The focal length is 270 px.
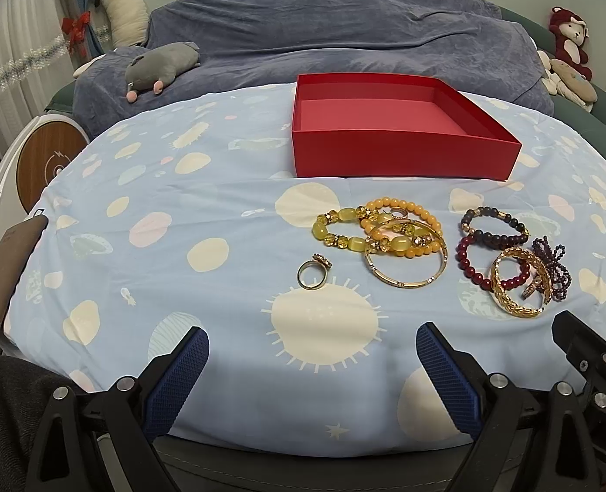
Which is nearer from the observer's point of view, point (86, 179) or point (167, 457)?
point (167, 457)

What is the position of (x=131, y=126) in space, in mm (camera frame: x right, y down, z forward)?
(-382, -267, 464)

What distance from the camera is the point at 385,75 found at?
1.179 ft

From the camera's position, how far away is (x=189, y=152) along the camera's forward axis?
1.034 ft

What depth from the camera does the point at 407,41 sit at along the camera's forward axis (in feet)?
3.14

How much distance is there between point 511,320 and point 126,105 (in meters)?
1.31

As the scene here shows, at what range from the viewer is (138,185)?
0.28 m

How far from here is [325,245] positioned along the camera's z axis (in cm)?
19.5

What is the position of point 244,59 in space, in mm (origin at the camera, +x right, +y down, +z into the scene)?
(-281, -877, 1022)

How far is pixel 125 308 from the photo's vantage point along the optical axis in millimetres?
168

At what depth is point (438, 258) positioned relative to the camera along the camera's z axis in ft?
0.58

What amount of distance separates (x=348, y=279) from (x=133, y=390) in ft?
0.46

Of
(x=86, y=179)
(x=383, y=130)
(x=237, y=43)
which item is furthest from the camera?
(x=237, y=43)

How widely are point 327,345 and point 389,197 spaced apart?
0.14m

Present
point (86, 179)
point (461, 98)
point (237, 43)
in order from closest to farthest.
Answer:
point (461, 98) → point (86, 179) → point (237, 43)

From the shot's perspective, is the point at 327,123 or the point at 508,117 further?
the point at 508,117

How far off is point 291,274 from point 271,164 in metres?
0.14

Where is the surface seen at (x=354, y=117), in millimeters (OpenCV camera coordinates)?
(71, -180, 340)

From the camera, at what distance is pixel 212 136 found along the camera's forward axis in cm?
33.8

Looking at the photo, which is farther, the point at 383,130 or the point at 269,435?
the point at 383,130

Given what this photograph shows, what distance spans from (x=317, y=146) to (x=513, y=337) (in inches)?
8.39

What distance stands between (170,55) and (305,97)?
0.93 meters

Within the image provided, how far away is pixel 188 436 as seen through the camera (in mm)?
117
